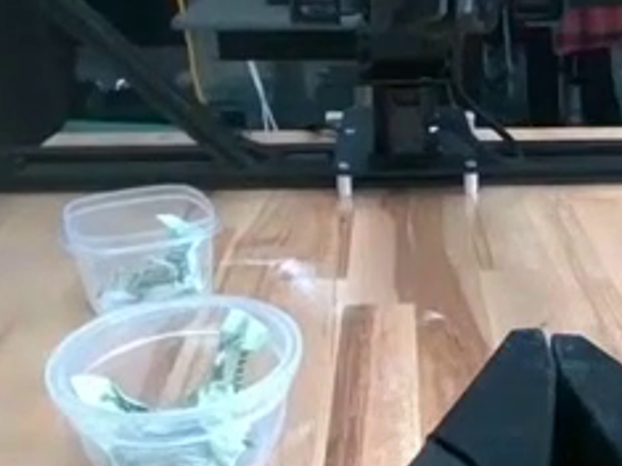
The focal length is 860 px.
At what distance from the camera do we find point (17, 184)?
766 mm

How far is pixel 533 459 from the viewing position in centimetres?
6.9

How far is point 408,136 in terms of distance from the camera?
72.7 centimetres

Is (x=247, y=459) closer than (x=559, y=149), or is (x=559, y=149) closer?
(x=247, y=459)

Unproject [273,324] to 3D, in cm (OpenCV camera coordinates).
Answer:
(-1.5, 4.2, 40.7)

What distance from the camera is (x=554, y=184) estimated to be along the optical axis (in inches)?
28.44

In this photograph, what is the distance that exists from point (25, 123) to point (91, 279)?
0.331 meters

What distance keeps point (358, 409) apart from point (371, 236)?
0.221 meters

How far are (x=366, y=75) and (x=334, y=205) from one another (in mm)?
117

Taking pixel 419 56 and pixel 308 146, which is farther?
pixel 308 146

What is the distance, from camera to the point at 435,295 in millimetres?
540

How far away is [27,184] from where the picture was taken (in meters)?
0.764

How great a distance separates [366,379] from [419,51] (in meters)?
0.329

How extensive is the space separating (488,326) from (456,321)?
2.0cm

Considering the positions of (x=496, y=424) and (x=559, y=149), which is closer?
(x=496, y=424)

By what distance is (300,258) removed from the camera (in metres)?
0.606

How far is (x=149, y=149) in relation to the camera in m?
0.796

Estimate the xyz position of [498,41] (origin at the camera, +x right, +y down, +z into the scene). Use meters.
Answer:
(0.128, -0.131, 0.569)

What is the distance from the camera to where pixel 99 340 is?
1.367ft

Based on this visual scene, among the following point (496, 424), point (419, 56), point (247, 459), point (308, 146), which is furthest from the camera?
point (308, 146)

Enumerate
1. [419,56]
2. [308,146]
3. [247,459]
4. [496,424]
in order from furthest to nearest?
[308,146], [419,56], [247,459], [496,424]

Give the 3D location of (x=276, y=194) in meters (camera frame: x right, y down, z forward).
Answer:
(-0.025, -0.032, 0.730)

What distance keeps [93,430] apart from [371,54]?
42.6 centimetres
